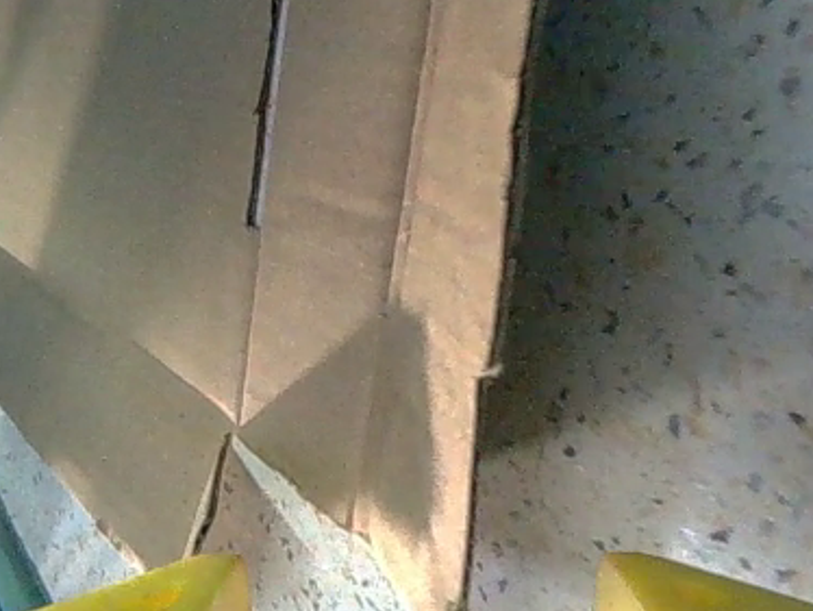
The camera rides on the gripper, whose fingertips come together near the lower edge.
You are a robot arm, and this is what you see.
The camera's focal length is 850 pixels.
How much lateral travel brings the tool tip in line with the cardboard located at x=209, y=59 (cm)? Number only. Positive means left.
5.2
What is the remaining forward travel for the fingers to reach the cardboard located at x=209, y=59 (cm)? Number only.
15.0
